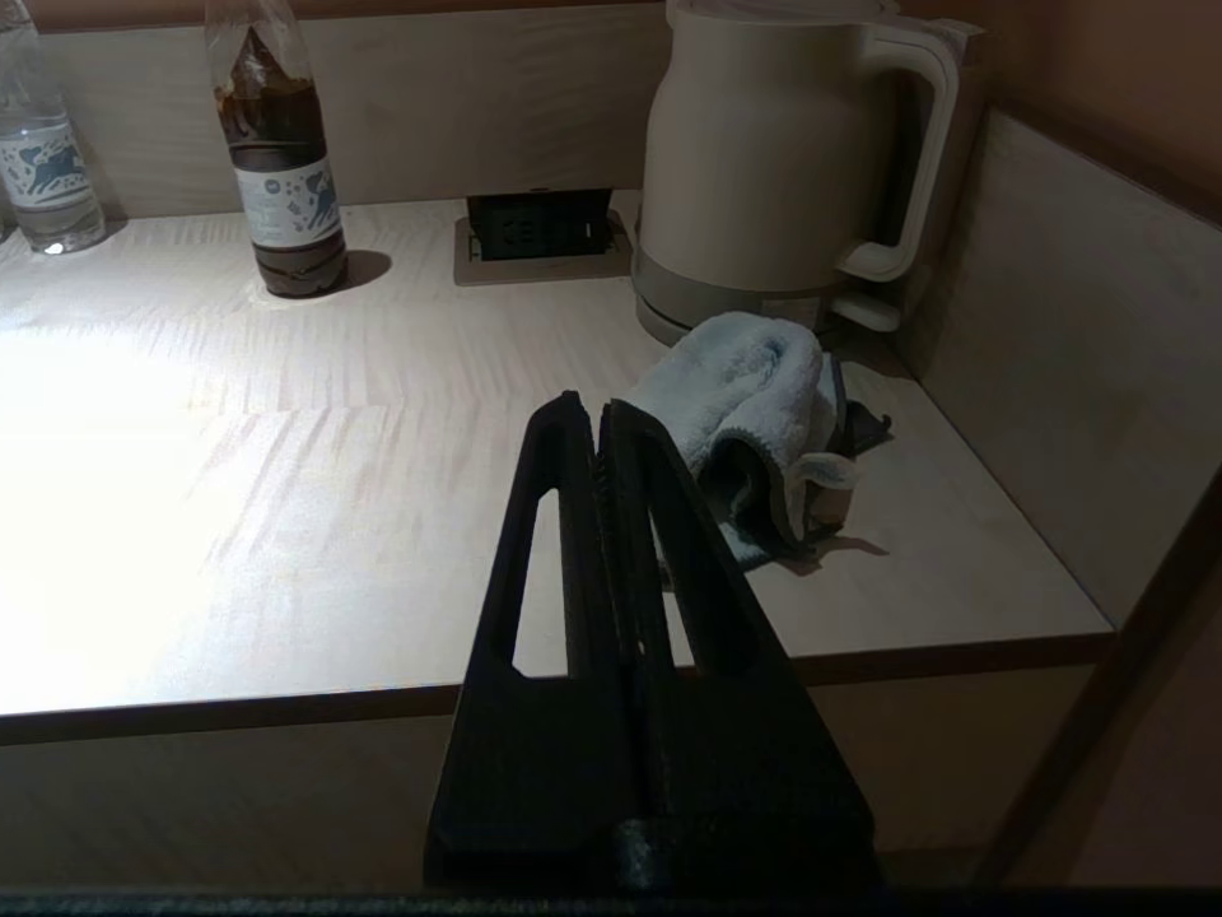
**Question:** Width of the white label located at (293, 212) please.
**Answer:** Approximately 6.1 cm.

